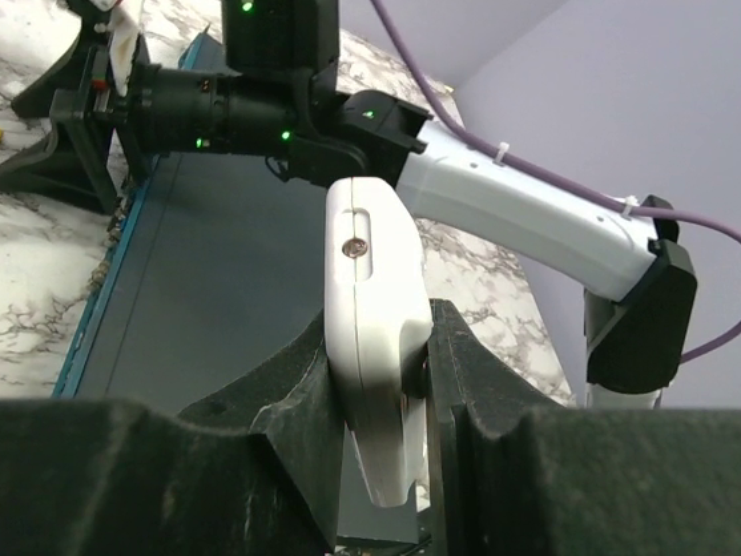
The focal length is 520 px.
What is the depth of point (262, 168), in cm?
50.5
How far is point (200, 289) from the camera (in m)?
0.393
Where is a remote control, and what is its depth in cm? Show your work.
Location: (373, 273)
Edges: (325, 342), (426, 342)
Apparent size = 426 − 325 = 101 px
Real size ≈ 2.0 cm
Depth = focal length × real size ÷ apparent size = 520 × 2.0 ÷ 101 = 10.3 cm
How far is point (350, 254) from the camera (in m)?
0.105
